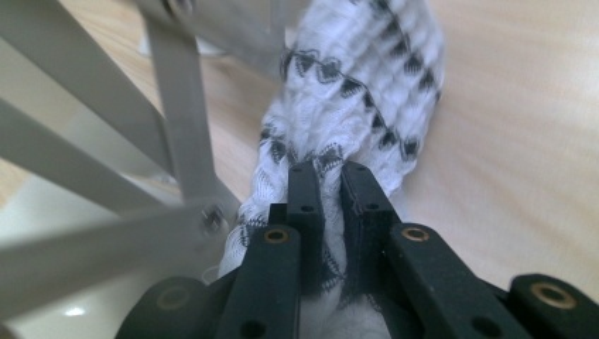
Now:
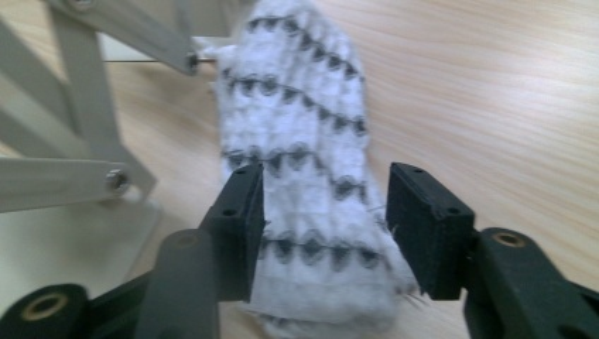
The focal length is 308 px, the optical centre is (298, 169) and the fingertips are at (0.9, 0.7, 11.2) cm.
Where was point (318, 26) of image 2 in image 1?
[413, 12]
